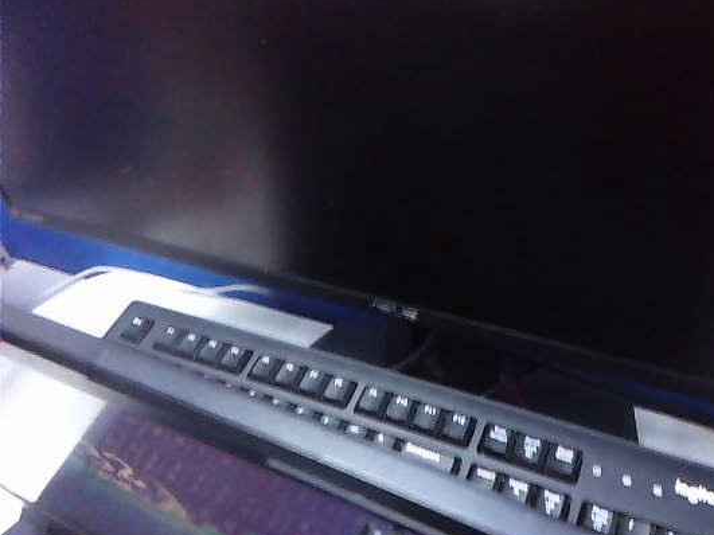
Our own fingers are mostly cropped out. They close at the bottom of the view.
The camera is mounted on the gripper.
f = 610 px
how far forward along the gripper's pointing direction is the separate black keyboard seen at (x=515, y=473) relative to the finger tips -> 7.1 inches
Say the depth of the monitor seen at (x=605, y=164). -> 9.1 inches
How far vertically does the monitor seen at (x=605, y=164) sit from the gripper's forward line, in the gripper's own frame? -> up by 0.1 inches
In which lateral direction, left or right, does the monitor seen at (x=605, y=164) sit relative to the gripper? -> right
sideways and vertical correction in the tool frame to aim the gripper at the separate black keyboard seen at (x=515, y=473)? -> right by 1.9 inches / down by 7.3 inches
